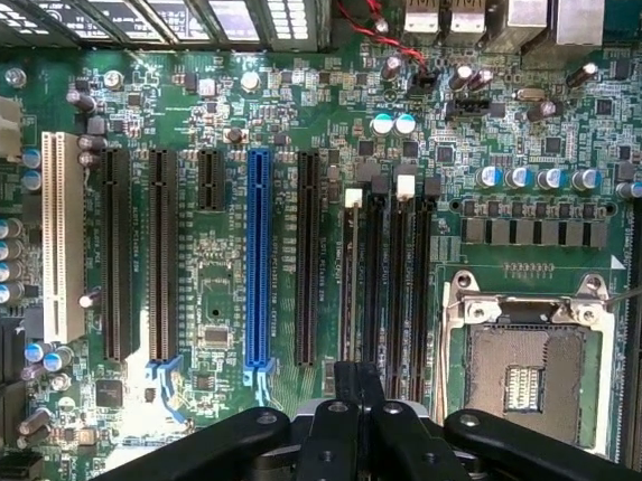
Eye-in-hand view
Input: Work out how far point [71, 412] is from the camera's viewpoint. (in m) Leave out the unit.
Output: 0.196
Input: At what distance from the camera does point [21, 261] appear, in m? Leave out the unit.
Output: 0.190
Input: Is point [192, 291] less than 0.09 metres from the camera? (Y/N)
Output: N
